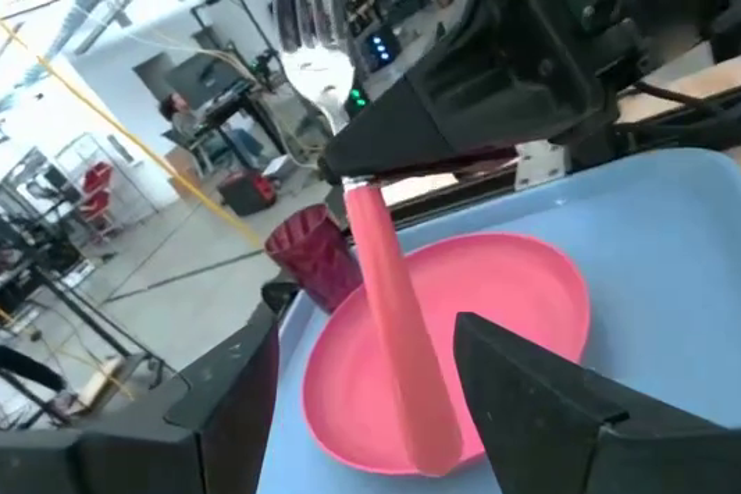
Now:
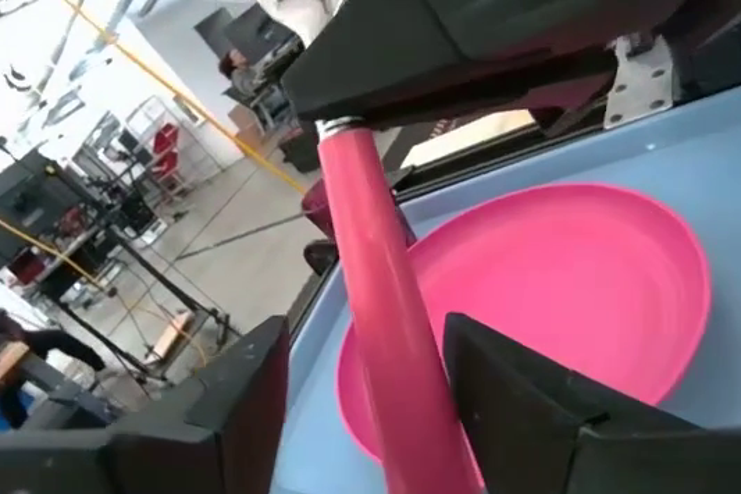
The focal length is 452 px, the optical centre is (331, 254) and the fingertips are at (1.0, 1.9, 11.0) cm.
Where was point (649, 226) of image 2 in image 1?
[547, 266]
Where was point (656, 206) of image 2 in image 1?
[551, 252]
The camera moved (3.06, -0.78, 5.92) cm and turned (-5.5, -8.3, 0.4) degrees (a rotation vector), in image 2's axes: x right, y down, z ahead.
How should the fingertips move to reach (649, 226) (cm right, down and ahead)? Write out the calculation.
Match in image 1: (547, 266)
Lens distortion: small, but the shift is too small to rely on once the turn is undone
Depth by eye ~ 27.5 cm
Right of the camera ~ 19.6 cm
Down from the camera ~ -1.7 cm
Offset = (right, down, depth) - fingertips = (19.6, -1.7, 27.5) - (1.0, 1.9, 11.0) = (18.6, -3.6, 16.5) cm
Between the fingers? no
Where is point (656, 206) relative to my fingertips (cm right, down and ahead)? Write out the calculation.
Match in image 1: (551, 252)
Lens distortion: small, but the shift is too small to rely on once the turn is undone
Depth by eye ~ 27.1 cm
Right of the camera ~ 19.8 cm
Down from the camera ~ -2.9 cm
Offset = (right, down, depth) - fingertips = (19.8, -2.9, 27.1) - (1.0, 1.9, 11.0) = (18.8, -4.8, 16.1) cm
Between the fingers? no
